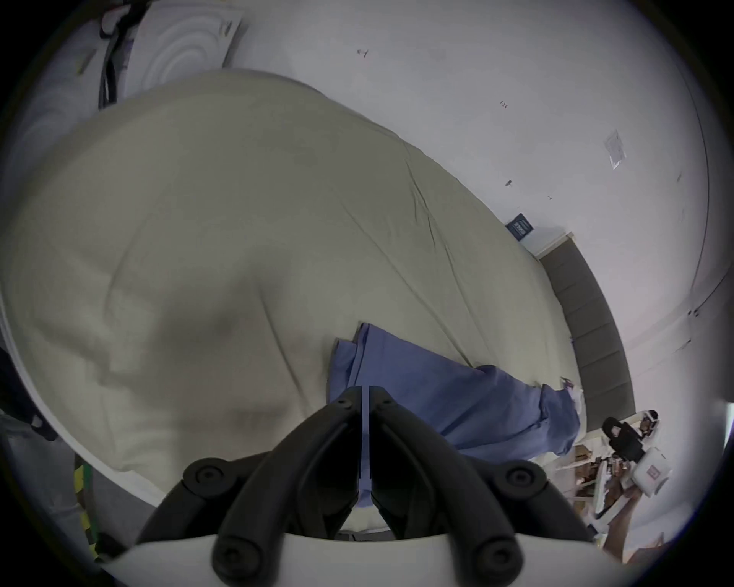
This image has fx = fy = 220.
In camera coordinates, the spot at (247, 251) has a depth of 18.7 cm.
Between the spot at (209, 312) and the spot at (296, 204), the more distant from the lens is the spot at (296, 204).
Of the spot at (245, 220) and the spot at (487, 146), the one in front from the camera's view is the spot at (245, 220).
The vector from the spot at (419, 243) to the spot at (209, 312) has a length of 30.8 cm.
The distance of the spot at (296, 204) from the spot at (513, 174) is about 119.1 cm.
